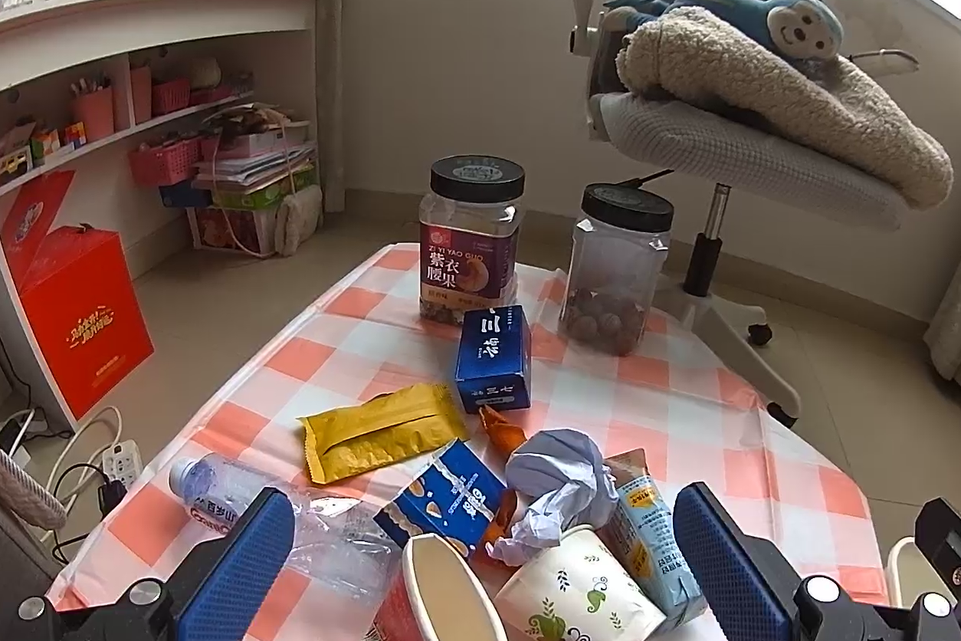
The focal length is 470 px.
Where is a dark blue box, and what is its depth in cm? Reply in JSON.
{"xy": [494, 356], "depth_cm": 40.1}
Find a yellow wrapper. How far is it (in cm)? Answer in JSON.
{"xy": [379, 429], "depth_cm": 36.5}
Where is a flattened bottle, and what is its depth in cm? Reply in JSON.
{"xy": [233, 485], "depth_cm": 27.1}
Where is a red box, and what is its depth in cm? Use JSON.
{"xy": [80, 314], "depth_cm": 64.3}
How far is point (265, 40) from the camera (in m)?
1.057
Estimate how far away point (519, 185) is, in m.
0.432
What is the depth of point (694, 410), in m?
0.425
